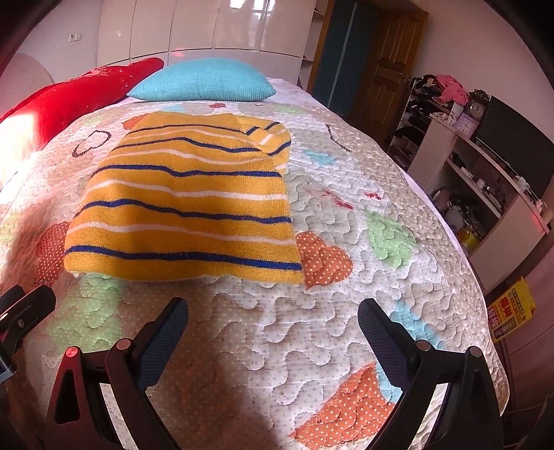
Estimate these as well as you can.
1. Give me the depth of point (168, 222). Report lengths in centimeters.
14 centimeters
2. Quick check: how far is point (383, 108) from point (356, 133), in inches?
93 inches
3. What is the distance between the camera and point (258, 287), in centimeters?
16 centimeters
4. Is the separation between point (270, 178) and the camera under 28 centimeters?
yes
